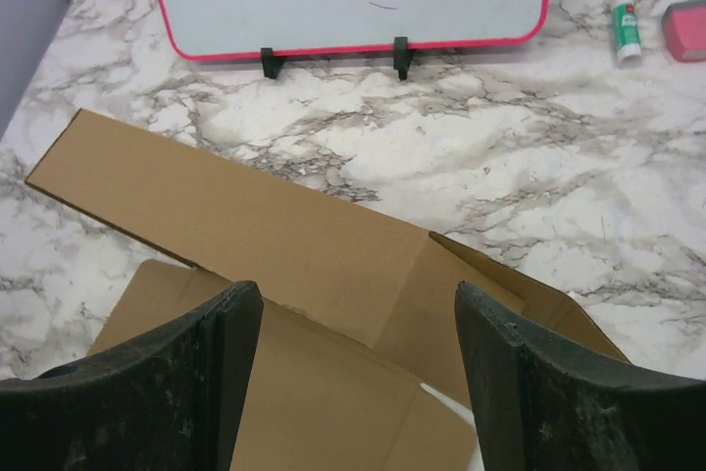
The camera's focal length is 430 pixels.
Should the gripper head right in the camera's view if it wants to get sideways closer to the pink eraser? Yes.
Would the NumPy slice img[:, img.shape[1] // 2:] include the pink eraser? Yes.
